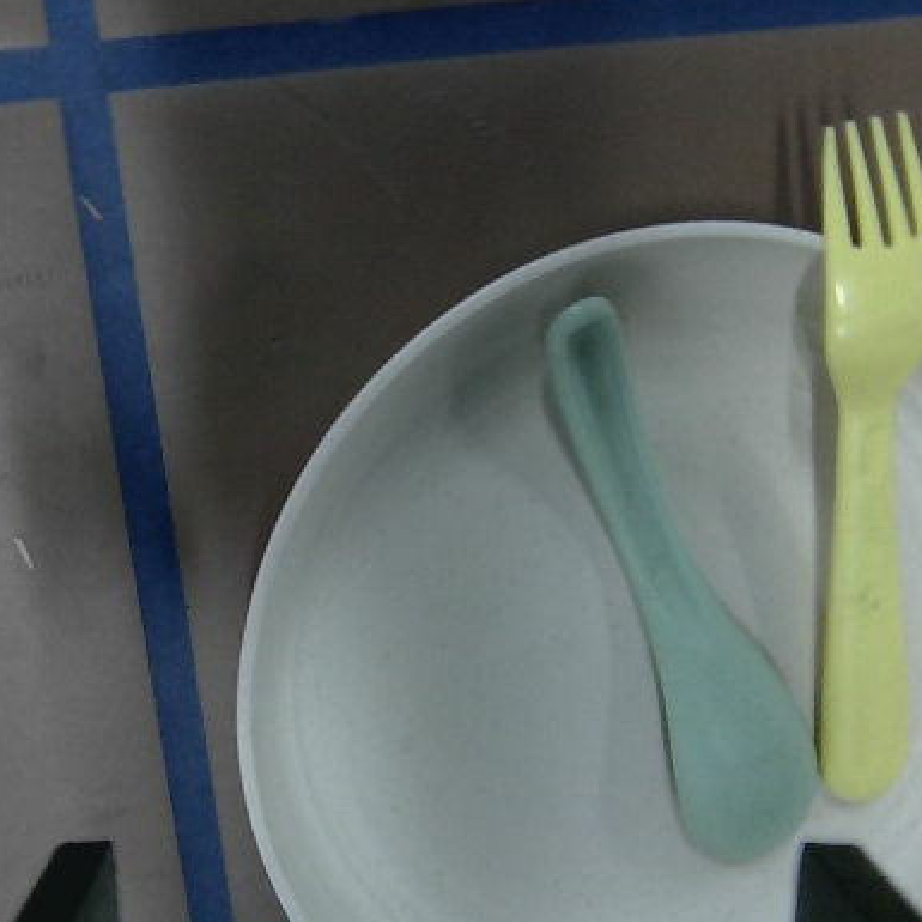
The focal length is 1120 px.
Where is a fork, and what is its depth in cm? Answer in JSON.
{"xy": [884, 271], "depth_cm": 22.8}
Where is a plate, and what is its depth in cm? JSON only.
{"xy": [480, 858], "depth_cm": 28.4}
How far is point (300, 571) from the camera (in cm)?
25.3
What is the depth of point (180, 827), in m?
0.272
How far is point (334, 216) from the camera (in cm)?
24.3
